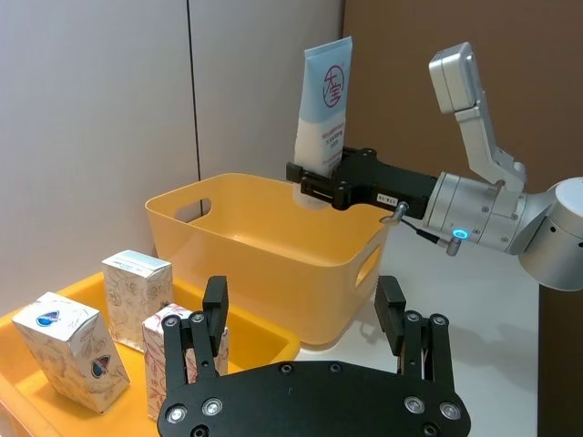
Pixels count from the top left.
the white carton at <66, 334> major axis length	4.5 inches.
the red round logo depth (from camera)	13.4 inches.
